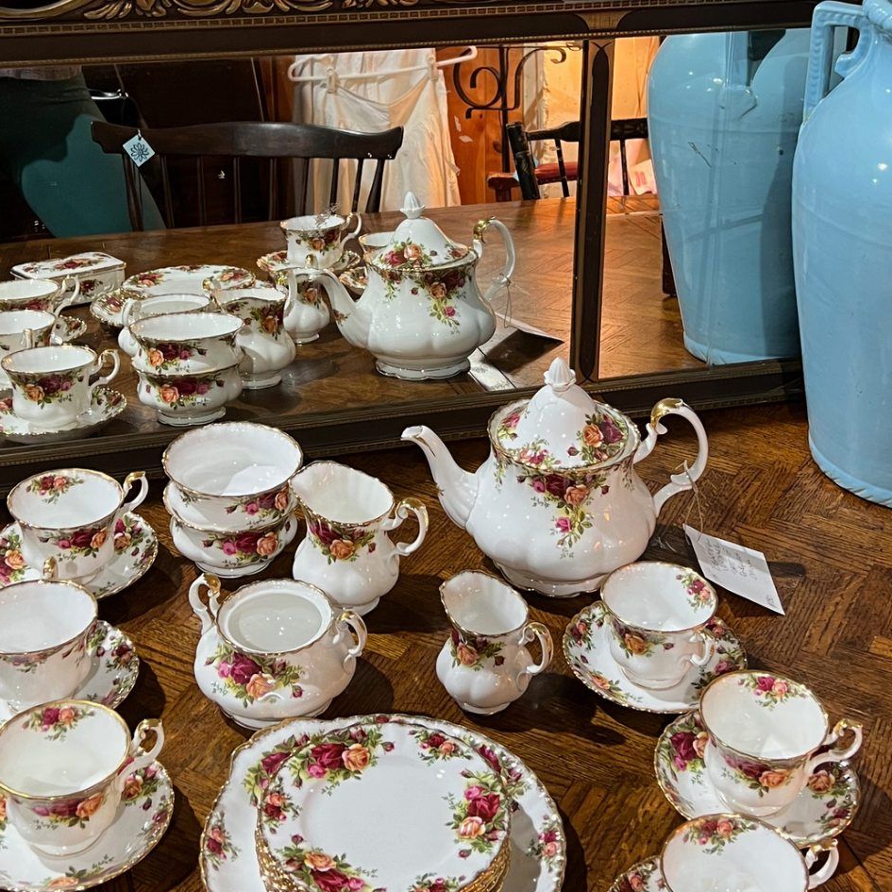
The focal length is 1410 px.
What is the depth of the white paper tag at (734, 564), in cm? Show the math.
Edge pixels: (683, 526), (785, 613)
Actual size ≈ 16.0 cm
Size in pixels = sqrt((785 - 683)^2 + (613 - 526)^2) = 134 px
Depth = focal length * actual size / size in pixels = 1410 * 16.0 / 134 = 168.4 cm
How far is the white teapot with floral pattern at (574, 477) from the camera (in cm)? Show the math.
Edge pixels: (466, 532), (688, 405)
Actual size ≈ 28.3 cm
Size in pixels = sqrt((688 - 466)^2 + (532 - 405)^2) = 256 px
Depth = focal length * actual size / size in pixels = 1410 * 28.3 / 256 = 155.9 cm
